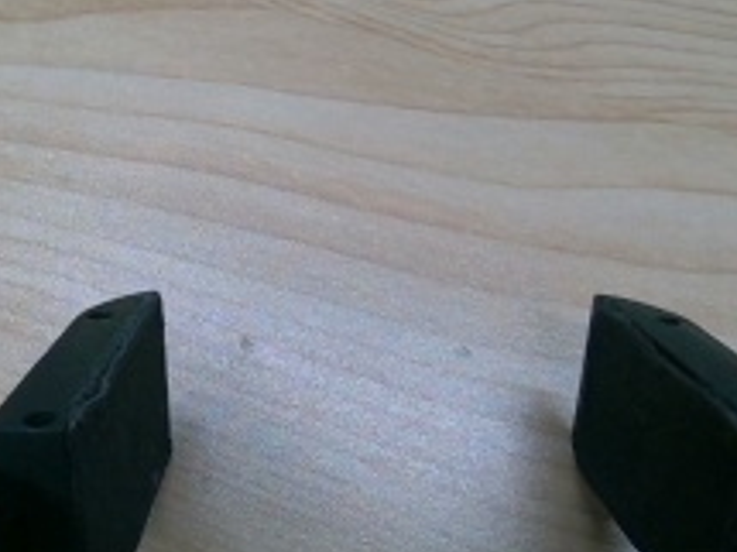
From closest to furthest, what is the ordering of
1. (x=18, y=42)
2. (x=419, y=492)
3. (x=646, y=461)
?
(x=646, y=461) → (x=419, y=492) → (x=18, y=42)

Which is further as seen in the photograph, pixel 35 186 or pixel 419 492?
pixel 35 186

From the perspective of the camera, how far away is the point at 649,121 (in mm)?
143

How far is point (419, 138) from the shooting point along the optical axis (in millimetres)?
138

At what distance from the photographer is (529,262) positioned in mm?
124

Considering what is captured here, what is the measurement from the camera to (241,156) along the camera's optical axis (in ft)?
0.435

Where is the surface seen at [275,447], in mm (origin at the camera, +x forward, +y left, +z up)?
(104, 13, -24)

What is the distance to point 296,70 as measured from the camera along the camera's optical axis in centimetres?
14.5

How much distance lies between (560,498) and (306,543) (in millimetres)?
35

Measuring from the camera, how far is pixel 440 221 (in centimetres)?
12.7

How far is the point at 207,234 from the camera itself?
12.3 cm

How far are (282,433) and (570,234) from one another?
0.193 ft

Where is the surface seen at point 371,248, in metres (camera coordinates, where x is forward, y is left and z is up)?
(0.124, 0.000, 0.004)

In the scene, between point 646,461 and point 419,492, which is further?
point 419,492

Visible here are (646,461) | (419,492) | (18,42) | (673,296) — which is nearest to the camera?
(646,461)

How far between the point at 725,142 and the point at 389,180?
0.204 ft

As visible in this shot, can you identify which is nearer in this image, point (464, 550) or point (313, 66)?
point (464, 550)

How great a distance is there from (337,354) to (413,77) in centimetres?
6.2

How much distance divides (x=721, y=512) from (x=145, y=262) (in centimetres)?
8.8

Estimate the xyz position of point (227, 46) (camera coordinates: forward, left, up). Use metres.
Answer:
(0.148, 0.028, 0.045)

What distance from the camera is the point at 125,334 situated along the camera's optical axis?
7.8 cm

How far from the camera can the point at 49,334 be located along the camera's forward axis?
0.364 ft

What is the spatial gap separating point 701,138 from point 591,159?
0.022m
